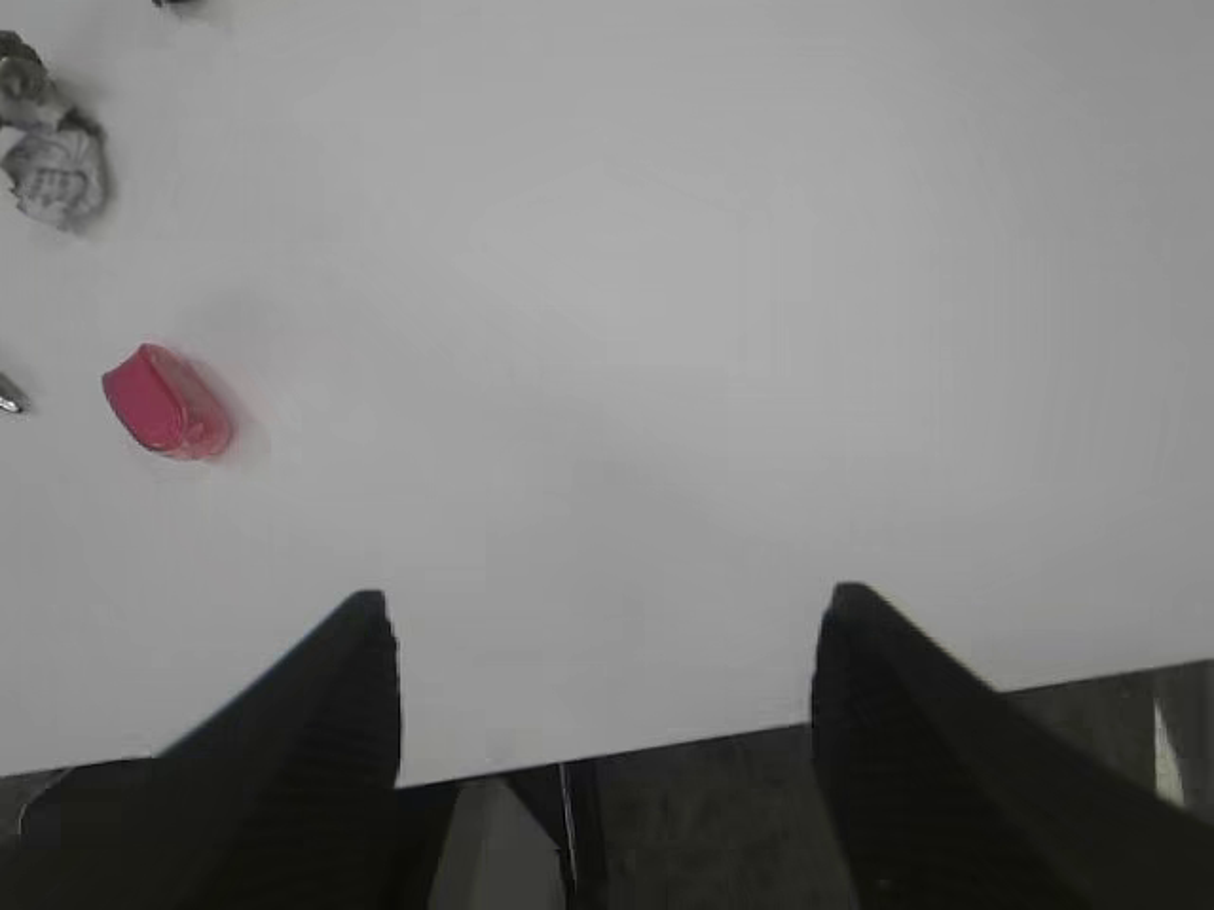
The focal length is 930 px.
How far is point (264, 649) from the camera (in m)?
0.323
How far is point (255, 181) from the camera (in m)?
0.332
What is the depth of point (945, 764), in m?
0.081
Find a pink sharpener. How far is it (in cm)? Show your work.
Location: (167, 399)
Endpoints: (128, 359), (211, 458)
Apparent size = √((211 − 128)² + (458 − 359)²) = 129 px
Physical size ≈ 4.0 cm
Depth = focal length × physical size / apparent size = 930 × 4.0 / 129 = 28.8 cm
